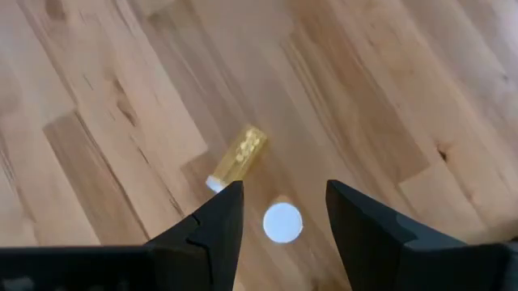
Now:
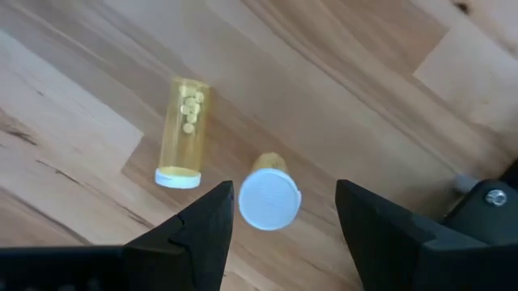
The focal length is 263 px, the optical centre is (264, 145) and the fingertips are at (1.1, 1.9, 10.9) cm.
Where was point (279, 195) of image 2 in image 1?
[289, 219]
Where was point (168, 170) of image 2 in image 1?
[217, 180]
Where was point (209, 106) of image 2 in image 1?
[259, 150]
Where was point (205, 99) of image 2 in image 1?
[259, 144]
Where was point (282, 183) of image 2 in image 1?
[293, 212]
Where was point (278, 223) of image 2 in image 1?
[284, 237]
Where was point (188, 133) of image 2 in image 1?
[239, 161]
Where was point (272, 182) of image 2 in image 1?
[287, 210]
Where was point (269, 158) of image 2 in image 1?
[285, 199]
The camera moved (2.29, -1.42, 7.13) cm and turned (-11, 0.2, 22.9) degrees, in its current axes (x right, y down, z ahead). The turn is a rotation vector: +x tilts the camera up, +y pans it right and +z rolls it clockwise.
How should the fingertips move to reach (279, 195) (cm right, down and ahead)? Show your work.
Same point in image 1: (289, 219)
Lens distortion: small
Without the rotation = (289, 219) rotated by (11, -0.2, -22.9) degrees = (304, 153)
Parallax in y = 153 − 195 = -42 px
Pixels from centre = 153 − 145 = 8 px
Depth = (focal length × move down − pixels from centre × move ahead) ÷ parallax = (263 × (-1.42) − 8 × 7.13) ÷ (-42) = (-373.46 − 57.04) ÷ (-42) = -430.5 ÷ (-42) = 10.2 cm
Right of the camera = (x − centre x) × depth ÷ focal length = (279 − 264) × 10.2 ÷ 263 = 0.6 cm
Down from the camera = (y − centre y) × depth ÷ focal length = (195 − 145) × 10.2 ÷ 263 = 1.9 cm
From the fingertips = (right, down, depth) − fingertips = (0.6, 1.9, 10.2) − (1.1, 1.9, 10.9) = (-0.5, 0.0, -0.7) cm
Between the fingers? yes
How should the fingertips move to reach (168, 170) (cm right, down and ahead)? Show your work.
Same point in image 1: (217, 180)
Lens distortion: small
Without the rotation = (217, 180) rotated by (11, -0.2, -22.9) degrees = (224, 146)
Parallax in x = 224 − 168 = 56 px
Pixels from centre = 224 − 264 = -40 px
Depth = (focal length × move right − pixels from centre × move ahead) ÷ parallax = (263 × 2.29 − (-40) × 7.13) ÷ 56 = (602.27 − (-285.2)) ÷ 56 = 887.47 ÷ 56 = 15.8 cm
Right of the camera = (x − centre x) × depth ÷ focal length = (168 − 264) × 15.8 ÷ 263 = -5.8 cm
Down from the camera = (y − centre y) × depth ÷ focal length = (170 − 145) × 15.8 ÷ 263 = 1.5 cm
From the fingertips = (right, down, depth) − fingertips = (-5.8, 1.5, 15.8) − (1.1, 1.9, 10.9) = (-6.9, -0.4, 4.9) cm
Between the fingers? no
